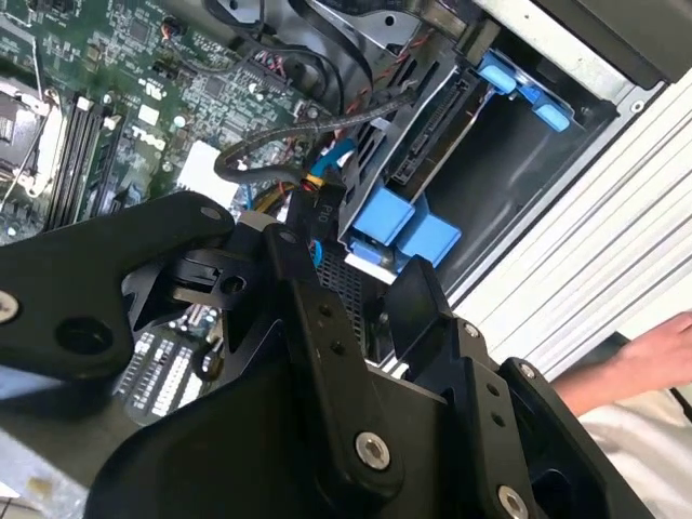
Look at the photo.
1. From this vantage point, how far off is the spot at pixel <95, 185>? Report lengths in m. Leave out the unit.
0.343
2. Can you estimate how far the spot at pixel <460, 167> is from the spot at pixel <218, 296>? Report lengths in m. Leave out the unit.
0.228
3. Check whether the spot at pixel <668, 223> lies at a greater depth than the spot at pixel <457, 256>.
yes
